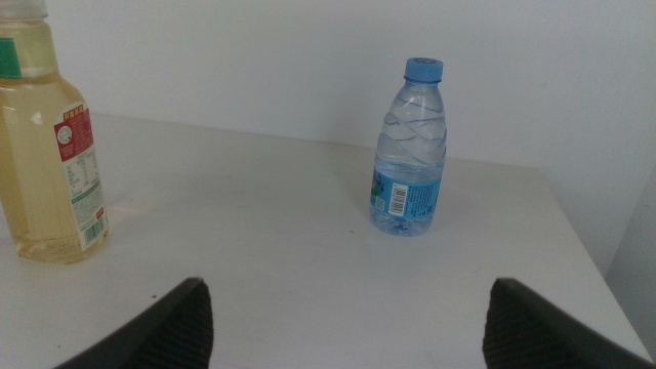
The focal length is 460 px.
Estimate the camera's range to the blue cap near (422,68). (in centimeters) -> 38.0 cm
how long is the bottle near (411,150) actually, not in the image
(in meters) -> 0.172 m
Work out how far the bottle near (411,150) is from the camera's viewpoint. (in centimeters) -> 41.7 cm
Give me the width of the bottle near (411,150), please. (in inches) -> 2.4 in
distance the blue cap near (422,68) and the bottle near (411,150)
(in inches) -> 2.9 in
